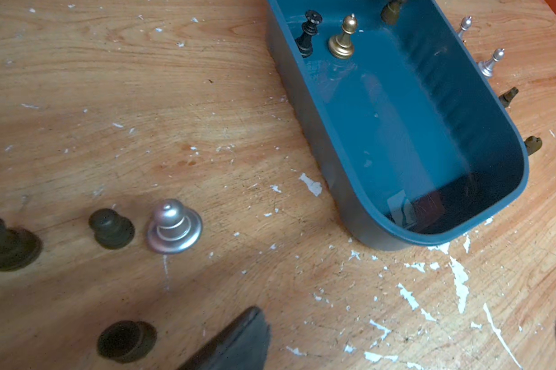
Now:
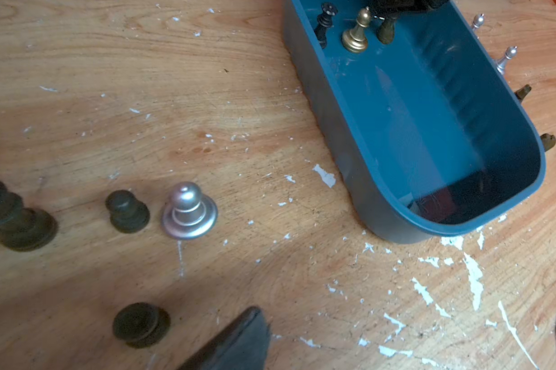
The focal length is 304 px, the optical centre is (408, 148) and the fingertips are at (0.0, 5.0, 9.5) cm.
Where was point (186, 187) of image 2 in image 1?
[169, 204]
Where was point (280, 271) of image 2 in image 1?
[266, 282]
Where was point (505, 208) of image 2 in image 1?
[492, 211]
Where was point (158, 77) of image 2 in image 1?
[141, 90]
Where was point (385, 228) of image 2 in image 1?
[371, 236]
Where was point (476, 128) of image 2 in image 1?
[462, 132]
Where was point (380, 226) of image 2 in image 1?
[365, 235]
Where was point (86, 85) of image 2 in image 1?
[68, 101]
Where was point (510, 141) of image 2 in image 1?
[495, 145]
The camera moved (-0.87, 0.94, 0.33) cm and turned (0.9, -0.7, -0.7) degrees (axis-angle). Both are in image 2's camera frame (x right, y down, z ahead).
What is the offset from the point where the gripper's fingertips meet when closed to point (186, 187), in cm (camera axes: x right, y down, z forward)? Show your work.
In image 1: (169, 204)
Lens distortion: small
With the camera's turn undone = (169, 204) rotated by (-0.9, 0.7, 0.7) degrees = (174, 206)
Parallax in y = 206 − 187 = 19 px
Pixels from centre = 206 − 148 = 58 px
Depth = (focal length × move down − pixels from centre × move ahead) ÷ parallax = (304 × 0.94 − 58 × 0.33) ÷ 19 = (285.76 − 19.14) ÷ 19 = 266.62 ÷ 19 = 14.0 cm
Right of the camera = (x − centre x) × depth ÷ focal length = (186 − 408) × 14.0 ÷ 304 = -10.2 cm
Down from the camera = (y − centre y) × depth ÷ focal length = (187 − 148) × 14.0 ÷ 304 = 1.8 cm
Offset = (right, down, depth) − fingertips = (-10.2, 1.8, 14.0) − (0.0, 5.0, 9.5) = (-10.2, -3.2, 4.5) cm
Would closing now pinch that exact spot? no
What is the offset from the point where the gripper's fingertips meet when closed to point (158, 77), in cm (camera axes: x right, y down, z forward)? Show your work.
In image 1: (141, 90)
Lens distortion: small
With the camera's turn undone = (141, 90) rotated by (-0.9, 0.7, 0.7) degrees = (149, 92)
Parallax in y = 92 − 77 = 15 px
Pixels from centre = 92 − 148 = -56 px
Depth = (focal length × move down − pixels from centre × move ahead) ÷ parallax = (304 × 0.94 − (-56) × 0.33) ÷ 15 = (285.76 − (-18.48)) ÷ 15 = 304.24 ÷ 15 = 20.3 cm
Right of the camera ≈ -16.8 cm
Down from the camera ≈ -4.4 cm
Offset = (right, down, depth) − fingertips = (-16.8, -4.4, 20.3) − (0.0, 5.0, 9.5) = (-16.8, -9.4, 10.8) cm
Would closing now pinch that exact spot? no
